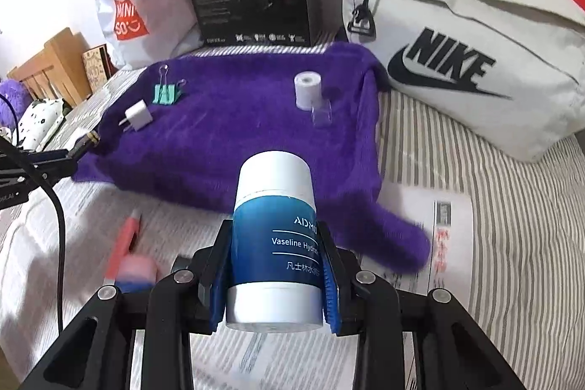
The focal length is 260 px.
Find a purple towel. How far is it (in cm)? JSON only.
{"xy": [235, 110], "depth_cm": 29.9}
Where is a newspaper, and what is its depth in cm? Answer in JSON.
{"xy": [296, 377], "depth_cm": 12.0}
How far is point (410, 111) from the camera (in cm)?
26.2
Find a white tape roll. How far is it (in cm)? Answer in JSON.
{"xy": [308, 81], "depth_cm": 26.5}
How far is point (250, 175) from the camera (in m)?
0.11
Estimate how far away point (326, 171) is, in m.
0.22
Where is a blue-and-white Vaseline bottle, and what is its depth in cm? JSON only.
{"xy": [275, 254], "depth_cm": 8.5}
